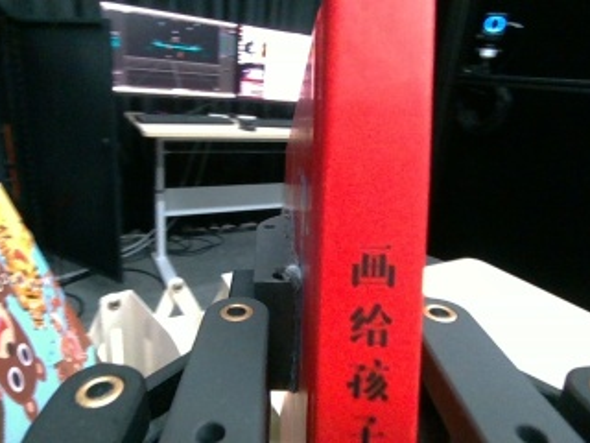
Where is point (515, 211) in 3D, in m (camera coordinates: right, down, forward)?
(0.882, -0.041, 1.638)

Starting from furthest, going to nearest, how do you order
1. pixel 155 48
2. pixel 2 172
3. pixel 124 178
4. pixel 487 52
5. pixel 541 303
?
pixel 124 178 > pixel 155 48 > pixel 487 52 > pixel 2 172 > pixel 541 303

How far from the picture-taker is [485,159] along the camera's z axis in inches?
67.46

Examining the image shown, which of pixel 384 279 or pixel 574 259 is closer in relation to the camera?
pixel 384 279

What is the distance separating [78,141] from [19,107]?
36.5 centimetres

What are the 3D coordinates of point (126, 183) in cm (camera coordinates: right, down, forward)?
(-85.6, -19.2, 198.1)

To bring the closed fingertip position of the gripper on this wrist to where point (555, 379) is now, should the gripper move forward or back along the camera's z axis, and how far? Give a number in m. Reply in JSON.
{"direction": "forward", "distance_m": 0.395}

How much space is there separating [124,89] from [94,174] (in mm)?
450

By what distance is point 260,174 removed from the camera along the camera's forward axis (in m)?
2.369

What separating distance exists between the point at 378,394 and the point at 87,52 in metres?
1.686

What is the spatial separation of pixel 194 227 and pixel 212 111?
748 mm

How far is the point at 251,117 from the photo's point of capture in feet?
6.711

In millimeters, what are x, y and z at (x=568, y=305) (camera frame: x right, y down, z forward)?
(466, 143, 698)

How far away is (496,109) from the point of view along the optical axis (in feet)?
5.426

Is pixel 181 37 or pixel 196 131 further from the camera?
pixel 181 37

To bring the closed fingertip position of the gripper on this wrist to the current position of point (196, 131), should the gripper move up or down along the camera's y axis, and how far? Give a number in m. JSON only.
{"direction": "up", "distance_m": 0.381}

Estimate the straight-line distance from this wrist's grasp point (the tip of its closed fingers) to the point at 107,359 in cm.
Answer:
26.3

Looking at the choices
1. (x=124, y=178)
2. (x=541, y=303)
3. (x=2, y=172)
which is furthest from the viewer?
(x=124, y=178)

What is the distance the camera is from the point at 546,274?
1565 mm

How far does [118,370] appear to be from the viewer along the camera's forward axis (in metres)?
0.059

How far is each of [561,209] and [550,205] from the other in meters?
0.039

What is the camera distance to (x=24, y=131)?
165.9cm

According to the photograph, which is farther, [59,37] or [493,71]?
[493,71]

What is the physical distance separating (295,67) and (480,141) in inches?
40.08

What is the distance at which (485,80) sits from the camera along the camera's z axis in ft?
5.375

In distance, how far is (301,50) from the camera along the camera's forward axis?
213.7 cm

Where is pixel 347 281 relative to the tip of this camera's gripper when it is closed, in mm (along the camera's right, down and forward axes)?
(1, 1, -61)
